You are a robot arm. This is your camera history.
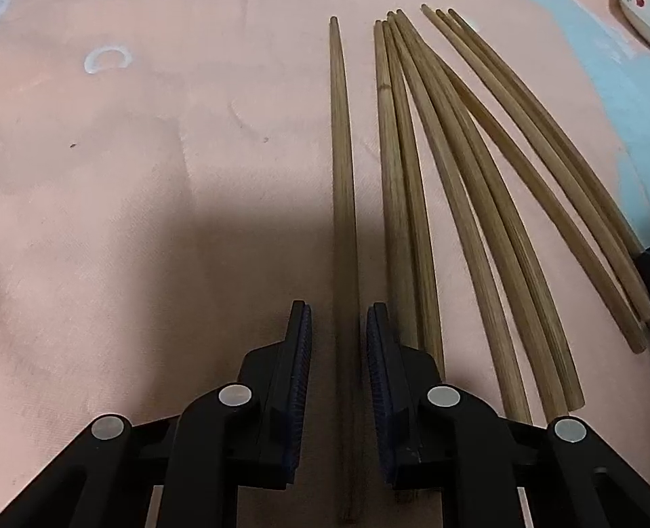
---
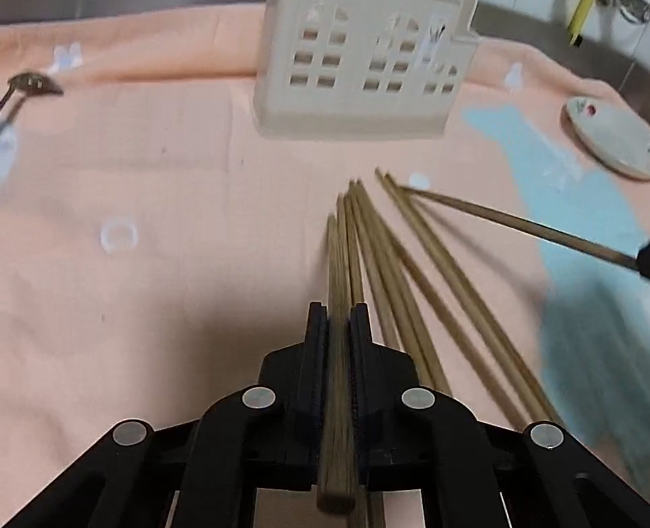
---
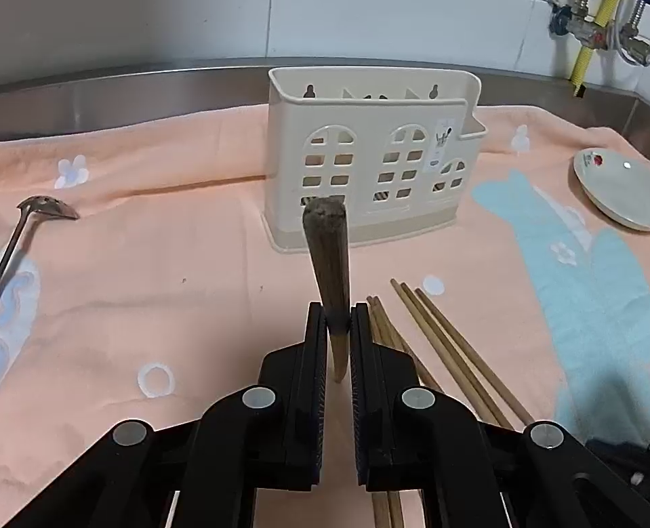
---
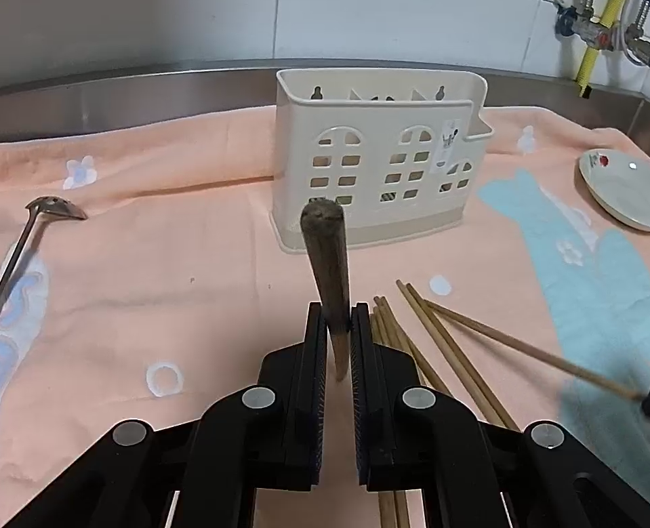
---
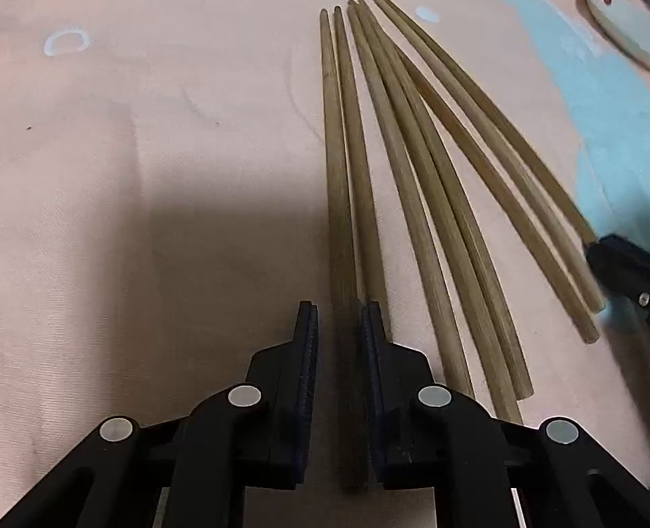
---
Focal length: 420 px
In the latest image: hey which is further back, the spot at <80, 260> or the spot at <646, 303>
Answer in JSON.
{"estimate": "spot at <646, 303>"}

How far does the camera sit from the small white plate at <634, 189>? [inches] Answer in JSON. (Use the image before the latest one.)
{"estimate_in": 19.2}

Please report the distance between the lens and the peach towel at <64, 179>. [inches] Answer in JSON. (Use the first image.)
{"estimate_in": 5.4}

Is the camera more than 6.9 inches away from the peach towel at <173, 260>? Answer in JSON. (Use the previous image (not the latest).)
{"estimate": true}

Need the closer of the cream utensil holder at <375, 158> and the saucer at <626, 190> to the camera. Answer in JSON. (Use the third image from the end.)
{"estimate": "cream utensil holder"}

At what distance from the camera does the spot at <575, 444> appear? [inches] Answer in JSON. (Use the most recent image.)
{"estimate_in": 2.4}

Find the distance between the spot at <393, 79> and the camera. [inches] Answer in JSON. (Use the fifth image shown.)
{"estimate_in": 7.6}

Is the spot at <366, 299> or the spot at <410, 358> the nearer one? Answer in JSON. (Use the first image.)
{"estimate": "spot at <410, 358>"}

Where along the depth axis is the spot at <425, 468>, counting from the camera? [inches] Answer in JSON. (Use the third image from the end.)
{"estimate_in": 2.6}

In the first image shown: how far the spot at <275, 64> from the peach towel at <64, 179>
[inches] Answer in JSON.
{"estimate_in": 4.4}

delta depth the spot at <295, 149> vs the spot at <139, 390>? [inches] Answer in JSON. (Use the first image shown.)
{"estimate_in": 2.0}

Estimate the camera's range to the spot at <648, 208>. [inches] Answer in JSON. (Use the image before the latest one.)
{"estimate_in": 18.1}

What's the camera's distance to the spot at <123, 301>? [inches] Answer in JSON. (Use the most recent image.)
{"estimate_in": 4.6}

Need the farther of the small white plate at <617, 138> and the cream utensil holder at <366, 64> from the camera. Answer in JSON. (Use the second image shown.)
{"estimate": "small white plate"}

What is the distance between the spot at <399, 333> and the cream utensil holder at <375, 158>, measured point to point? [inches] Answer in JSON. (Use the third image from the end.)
{"estimate_in": 5.3}

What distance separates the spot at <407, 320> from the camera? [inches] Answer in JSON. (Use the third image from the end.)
{"estimate_in": 12.7}

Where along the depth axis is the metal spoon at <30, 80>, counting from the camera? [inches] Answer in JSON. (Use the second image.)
{"estimate_in": 10.9}

